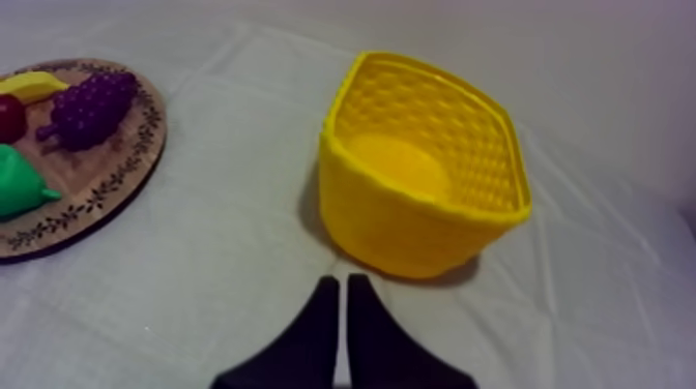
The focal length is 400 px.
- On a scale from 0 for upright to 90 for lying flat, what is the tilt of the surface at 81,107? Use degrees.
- 55°
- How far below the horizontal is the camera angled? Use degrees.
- 45°
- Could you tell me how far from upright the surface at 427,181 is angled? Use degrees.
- 89°
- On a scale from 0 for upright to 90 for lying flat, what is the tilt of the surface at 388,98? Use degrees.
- 7°
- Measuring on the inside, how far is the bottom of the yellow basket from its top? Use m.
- 0.11 meters
